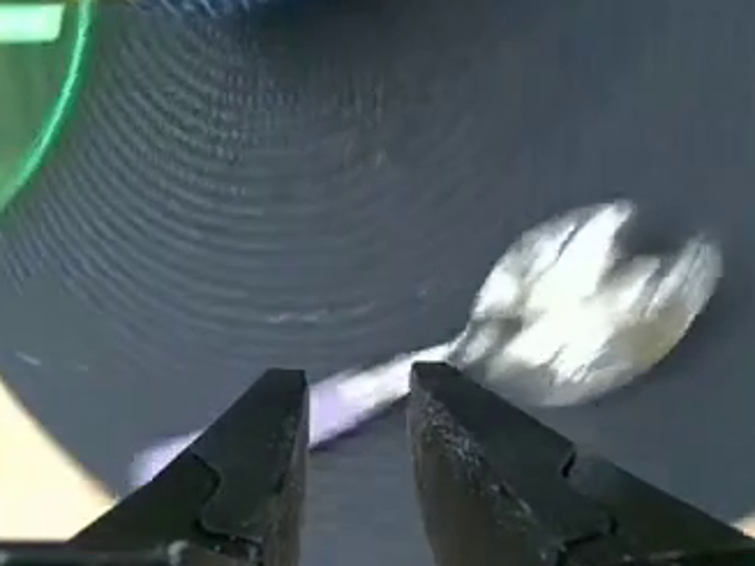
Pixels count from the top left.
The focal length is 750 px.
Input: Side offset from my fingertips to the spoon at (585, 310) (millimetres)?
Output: 52 mm to the right.
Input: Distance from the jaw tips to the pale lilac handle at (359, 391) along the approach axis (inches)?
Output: Around 2.8 in.
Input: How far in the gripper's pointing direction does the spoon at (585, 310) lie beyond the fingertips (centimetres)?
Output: Around 5.2 cm.
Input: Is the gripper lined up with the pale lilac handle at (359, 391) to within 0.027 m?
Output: Nope.
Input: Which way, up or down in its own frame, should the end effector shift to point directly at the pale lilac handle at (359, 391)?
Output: Down.
